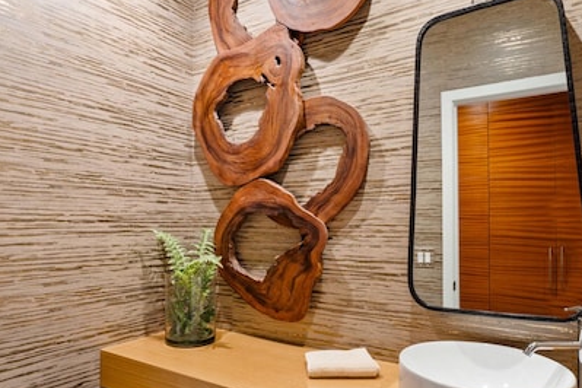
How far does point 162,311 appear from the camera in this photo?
1834mm

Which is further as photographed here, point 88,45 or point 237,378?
point 88,45

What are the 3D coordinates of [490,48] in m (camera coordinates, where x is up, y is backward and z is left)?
(0.44, -1.34, -0.61)

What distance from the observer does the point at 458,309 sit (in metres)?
1.32

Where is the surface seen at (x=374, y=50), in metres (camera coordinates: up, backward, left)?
(0.52, -1.58, -0.30)

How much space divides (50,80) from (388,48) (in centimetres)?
122

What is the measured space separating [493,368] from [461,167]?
2.02ft

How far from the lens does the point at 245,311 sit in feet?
5.98

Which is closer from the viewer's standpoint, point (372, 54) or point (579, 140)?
point (579, 140)

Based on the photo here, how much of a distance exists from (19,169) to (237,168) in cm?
80

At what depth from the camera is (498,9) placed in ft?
4.37

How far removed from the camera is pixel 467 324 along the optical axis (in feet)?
4.36

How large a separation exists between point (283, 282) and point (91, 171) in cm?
87

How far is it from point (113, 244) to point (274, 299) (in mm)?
695

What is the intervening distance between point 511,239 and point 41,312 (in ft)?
5.14

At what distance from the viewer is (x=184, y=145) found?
78.8 inches

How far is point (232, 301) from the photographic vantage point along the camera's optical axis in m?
1.87

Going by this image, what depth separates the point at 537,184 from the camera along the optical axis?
124 centimetres

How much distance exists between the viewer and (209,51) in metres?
2.02

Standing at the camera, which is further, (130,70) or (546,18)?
(130,70)

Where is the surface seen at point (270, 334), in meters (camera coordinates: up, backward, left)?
(-0.61, -1.75, 0.09)
